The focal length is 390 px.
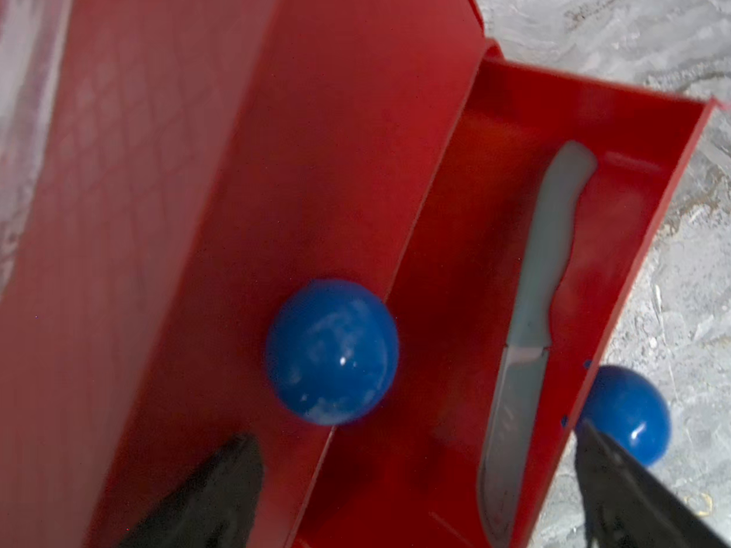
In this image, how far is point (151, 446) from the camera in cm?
9.1

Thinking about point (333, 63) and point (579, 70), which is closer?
point (333, 63)

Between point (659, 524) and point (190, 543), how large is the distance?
0.272ft

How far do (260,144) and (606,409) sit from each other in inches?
5.19

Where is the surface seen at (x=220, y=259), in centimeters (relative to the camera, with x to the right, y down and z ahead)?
(-2.9, -0.3, 8.6)

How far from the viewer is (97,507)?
88mm

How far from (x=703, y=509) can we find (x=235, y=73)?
0.917 feet

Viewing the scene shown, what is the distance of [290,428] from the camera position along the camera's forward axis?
0.121 meters

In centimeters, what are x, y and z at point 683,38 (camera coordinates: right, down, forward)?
(19.0, -13.2, 19.9)

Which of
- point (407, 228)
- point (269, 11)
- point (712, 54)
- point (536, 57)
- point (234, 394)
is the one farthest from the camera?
point (536, 57)

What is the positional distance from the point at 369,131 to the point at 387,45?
0.021 m

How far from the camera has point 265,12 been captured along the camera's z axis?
0.240 ft

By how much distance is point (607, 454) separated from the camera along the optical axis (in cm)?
8.6

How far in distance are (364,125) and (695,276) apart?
21.1cm

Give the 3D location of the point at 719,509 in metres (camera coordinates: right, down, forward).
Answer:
(0.184, 0.115, 0.191)

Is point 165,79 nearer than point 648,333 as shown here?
Yes

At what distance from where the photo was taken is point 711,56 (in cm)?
19.1

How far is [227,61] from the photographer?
0.253 ft

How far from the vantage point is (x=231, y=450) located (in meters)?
0.094

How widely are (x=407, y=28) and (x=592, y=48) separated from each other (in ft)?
0.656

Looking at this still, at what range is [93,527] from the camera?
0.089 m

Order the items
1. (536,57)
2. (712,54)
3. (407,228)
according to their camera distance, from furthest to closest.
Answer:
(536,57) → (712,54) → (407,228)

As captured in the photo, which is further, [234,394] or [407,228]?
[407,228]
